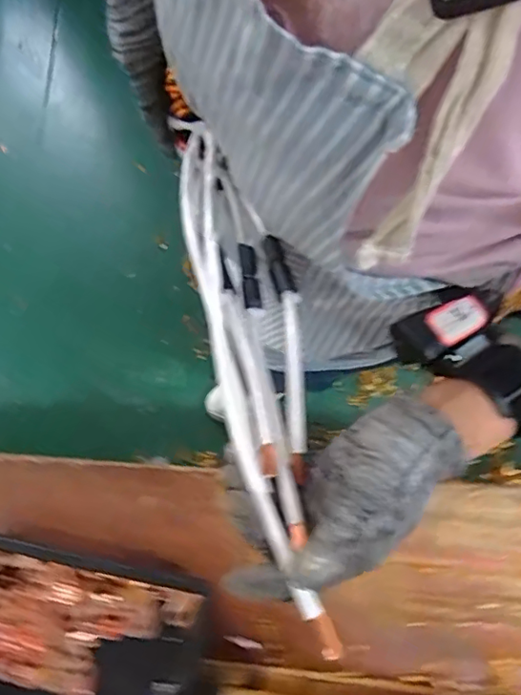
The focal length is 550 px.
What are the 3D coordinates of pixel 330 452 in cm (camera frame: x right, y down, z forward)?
(4.3, 6.5, 33.8)

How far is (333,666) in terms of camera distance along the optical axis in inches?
20.04

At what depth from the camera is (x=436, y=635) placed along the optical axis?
0.521 meters

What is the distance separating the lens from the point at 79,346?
1419mm

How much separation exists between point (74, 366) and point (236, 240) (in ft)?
3.538

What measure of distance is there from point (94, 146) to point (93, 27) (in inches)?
12.24

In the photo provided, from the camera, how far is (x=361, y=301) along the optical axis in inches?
17.45

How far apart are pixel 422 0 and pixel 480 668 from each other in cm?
55.2

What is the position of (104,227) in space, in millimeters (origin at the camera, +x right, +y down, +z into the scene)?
(-429, -330, 1511)

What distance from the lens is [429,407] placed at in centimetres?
32.0

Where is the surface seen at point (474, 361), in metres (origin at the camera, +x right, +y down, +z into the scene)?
(0.133, 0.009, 0.342)

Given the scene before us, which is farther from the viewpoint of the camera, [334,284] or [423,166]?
[334,284]

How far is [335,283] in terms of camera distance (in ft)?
1.433

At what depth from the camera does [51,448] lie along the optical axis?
1.267 metres

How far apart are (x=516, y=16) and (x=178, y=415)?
116.0 cm

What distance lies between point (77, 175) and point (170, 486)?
1155 mm

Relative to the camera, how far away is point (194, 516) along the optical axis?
0.534 m

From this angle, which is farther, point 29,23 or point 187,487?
point 29,23

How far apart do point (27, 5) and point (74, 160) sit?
0.400 metres

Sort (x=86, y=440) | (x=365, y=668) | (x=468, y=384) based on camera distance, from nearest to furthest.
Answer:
(x=468, y=384) < (x=365, y=668) < (x=86, y=440)

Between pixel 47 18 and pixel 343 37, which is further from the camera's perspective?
pixel 47 18

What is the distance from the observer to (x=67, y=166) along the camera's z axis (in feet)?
4.724

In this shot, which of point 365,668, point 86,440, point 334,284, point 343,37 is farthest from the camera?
point 86,440
